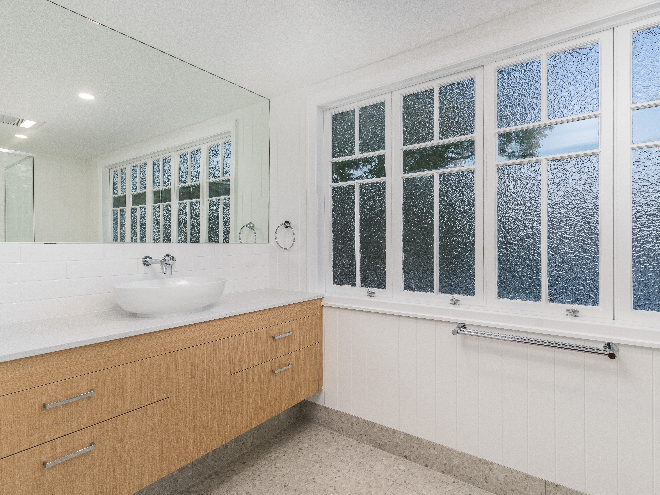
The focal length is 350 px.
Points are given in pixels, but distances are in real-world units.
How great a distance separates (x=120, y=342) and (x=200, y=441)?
63 centimetres

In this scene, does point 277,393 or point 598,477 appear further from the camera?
point 277,393

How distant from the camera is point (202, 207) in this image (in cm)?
219

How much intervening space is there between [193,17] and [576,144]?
194 cm

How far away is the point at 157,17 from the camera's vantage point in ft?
5.49

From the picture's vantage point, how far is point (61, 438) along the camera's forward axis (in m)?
1.14

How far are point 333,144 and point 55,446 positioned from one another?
215cm

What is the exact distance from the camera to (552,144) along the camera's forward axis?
1.71m

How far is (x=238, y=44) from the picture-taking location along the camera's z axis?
194 cm

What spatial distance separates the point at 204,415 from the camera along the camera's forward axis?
159 cm

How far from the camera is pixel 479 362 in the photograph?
1.82 meters

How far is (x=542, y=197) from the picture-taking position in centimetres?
173

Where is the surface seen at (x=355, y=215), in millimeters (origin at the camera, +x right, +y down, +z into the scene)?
(167, -213, 2333)

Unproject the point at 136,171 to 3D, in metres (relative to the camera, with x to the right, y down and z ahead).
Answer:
(-1.07, -0.42, 1.88)

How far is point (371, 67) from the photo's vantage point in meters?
2.21

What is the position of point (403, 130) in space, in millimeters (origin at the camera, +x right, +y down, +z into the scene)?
(453, -720, 2148)

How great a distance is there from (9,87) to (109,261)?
85 centimetres

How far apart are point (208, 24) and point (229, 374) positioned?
5.84ft

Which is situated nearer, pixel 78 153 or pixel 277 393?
pixel 78 153

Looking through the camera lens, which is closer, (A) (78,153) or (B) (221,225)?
(A) (78,153)

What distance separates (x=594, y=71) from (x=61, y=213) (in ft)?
8.42
